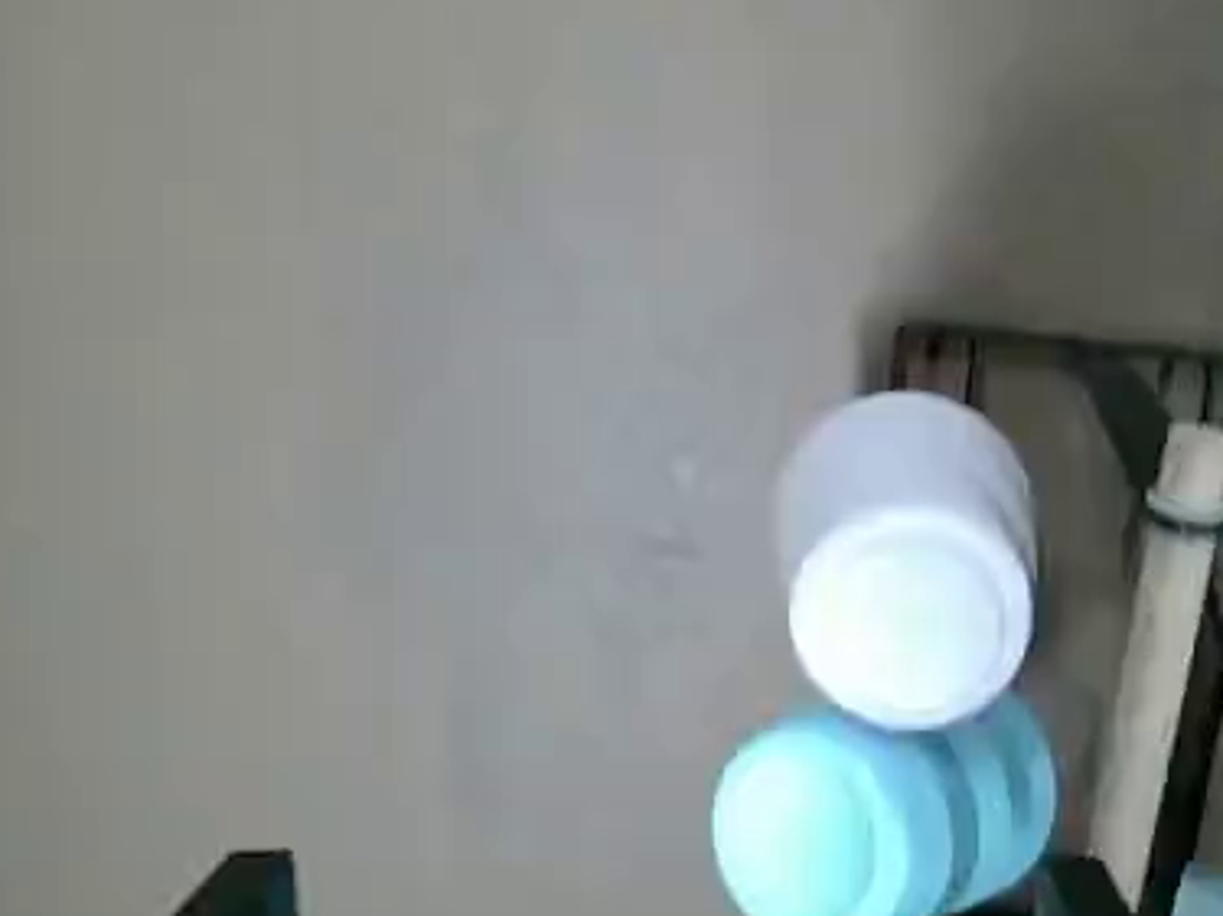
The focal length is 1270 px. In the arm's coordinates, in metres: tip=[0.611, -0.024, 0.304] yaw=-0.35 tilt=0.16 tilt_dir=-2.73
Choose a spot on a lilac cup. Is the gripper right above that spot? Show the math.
Lilac cup: at (911, 552)
Spot straight below the gripper: (796, 510)
Error right in the image ~ 0.029 m
Error up in the image ~ 0.000 m
Image right, in the arm's axes = (cos(yaw), sin(yaw)) = (cos(-0.35), sin(-0.35)) = (0.939, -0.343)
Image up, in the arm's axes = (-sin(yaw), cos(yaw)) = (0.343, 0.939)
Move = error right * image right + error up * image up = 0.029 * (0.939, -0.343) + 0.000 * (0.343, 0.939) = (0.027, -0.010) m
New position = tip + move = (0.611, -0.024) + (0.027, -0.010) = (0.638, -0.034) m
Distance to move = sqrt(0.027**2 + (-0.010)**2) = 0.029 m
Lined up (within 0.02 m)? 0.029 >= 0.02, so no
